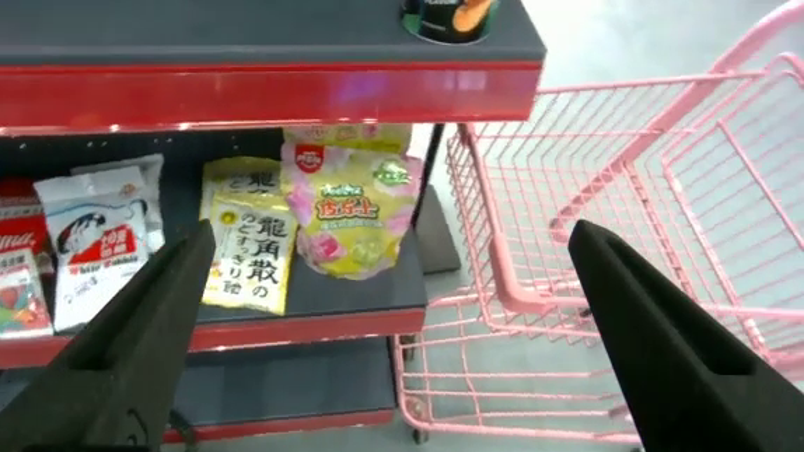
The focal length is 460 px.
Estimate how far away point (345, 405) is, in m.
0.983
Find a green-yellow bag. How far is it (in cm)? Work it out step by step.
Location: (356, 203)
Opposite edges: (288, 206), (409, 220)
Span in pixels = sqrt((409 - 288)^2 + (220 - 206)^2) = 122 px
Actual span ≈ 15.8 cm
Distance = focal length * actual span / span in pixels = 460 * 15.8 / 122 = 59.6 cm
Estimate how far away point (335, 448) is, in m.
1.041
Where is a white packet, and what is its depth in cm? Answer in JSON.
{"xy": [97, 239], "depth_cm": 63.8}
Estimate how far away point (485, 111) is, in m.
0.321
